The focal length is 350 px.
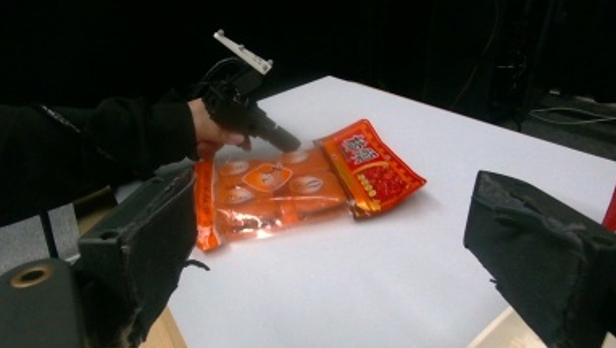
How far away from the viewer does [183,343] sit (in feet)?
0.915

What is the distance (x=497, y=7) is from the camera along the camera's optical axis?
135.6 cm

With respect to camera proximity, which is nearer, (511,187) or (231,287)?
(511,187)

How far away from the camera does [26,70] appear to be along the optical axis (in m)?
0.833

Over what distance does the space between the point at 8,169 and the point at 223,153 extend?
0.253m

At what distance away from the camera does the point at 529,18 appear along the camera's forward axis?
181.0cm

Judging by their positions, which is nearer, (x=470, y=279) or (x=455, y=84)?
(x=470, y=279)

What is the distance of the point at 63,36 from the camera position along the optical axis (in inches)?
33.92

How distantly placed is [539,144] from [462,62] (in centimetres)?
117.7

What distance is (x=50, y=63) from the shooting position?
86.1 cm

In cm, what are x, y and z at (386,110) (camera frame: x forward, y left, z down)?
(61.1, -13.5, -11.0)

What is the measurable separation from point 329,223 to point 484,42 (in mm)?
1403

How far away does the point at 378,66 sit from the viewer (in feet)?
5.536

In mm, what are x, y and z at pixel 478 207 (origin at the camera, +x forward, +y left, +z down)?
(92, -44, 9)

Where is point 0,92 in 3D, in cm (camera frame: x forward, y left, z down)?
(81.8, 74.4, -19.7)

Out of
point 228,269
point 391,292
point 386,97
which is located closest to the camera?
point 391,292

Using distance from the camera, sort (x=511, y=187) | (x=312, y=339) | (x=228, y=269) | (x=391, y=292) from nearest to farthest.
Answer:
(x=511, y=187)
(x=312, y=339)
(x=391, y=292)
(x=228, y=269)

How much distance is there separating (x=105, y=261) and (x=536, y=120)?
2.137 meters

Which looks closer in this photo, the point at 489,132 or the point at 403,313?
the point at 403,313

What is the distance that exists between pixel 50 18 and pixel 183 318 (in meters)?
0.903

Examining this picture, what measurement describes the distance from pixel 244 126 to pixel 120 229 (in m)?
0.381

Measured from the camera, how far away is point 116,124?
1.298 ft

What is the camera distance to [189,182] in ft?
0.296
